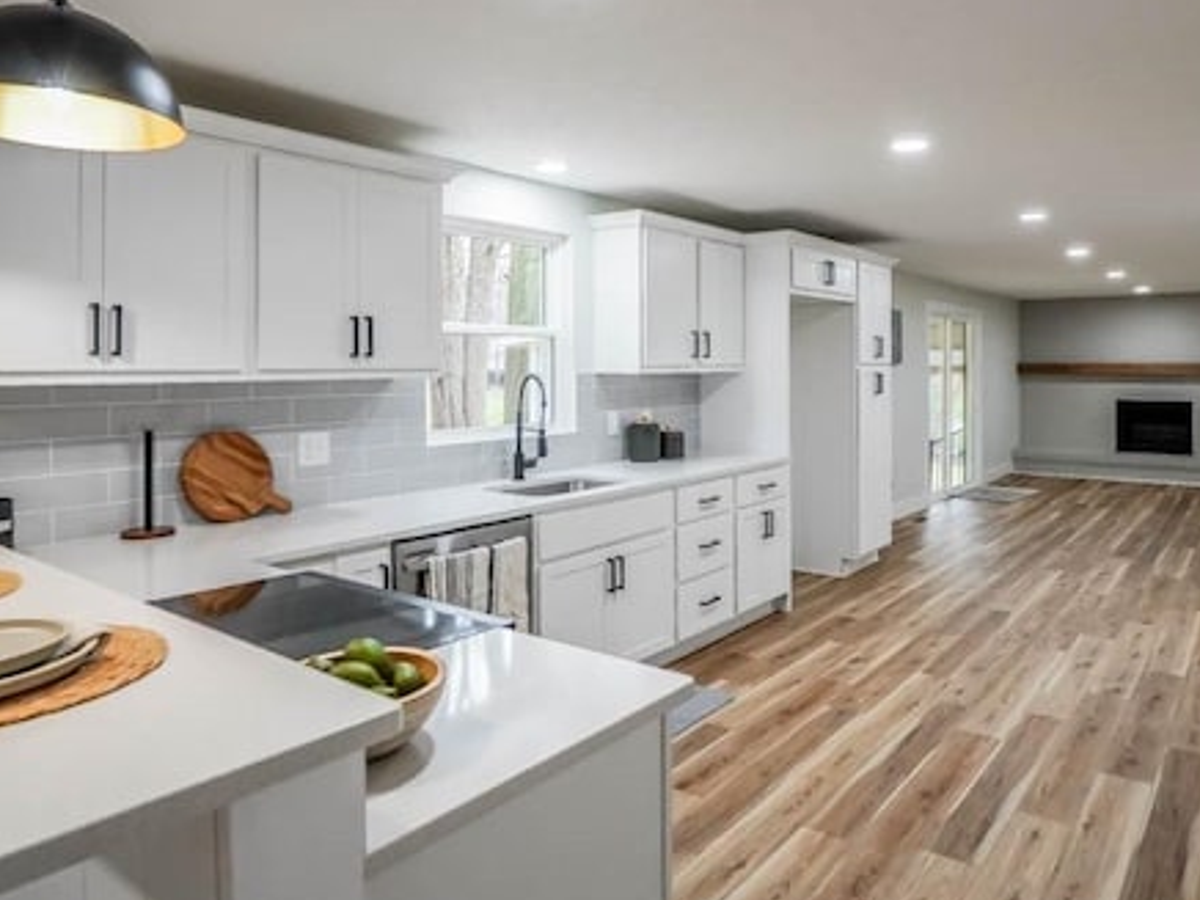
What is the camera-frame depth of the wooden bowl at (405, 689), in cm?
124.1
